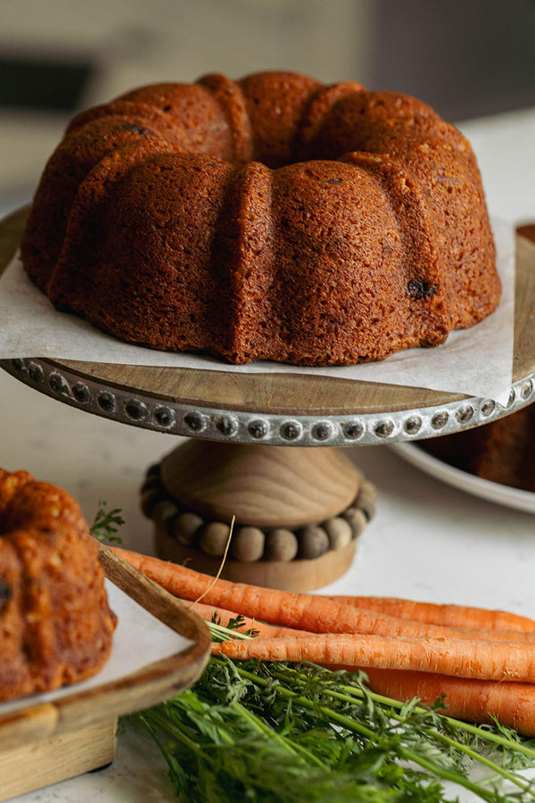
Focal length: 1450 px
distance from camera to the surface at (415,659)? 70.8 cm
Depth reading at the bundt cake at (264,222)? 71.7 cm
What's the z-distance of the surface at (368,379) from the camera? 70.7 cm
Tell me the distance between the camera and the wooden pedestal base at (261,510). 78.3 cm
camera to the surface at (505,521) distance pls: 88.6 cm
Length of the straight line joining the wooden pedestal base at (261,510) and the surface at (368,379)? 11.5 cm
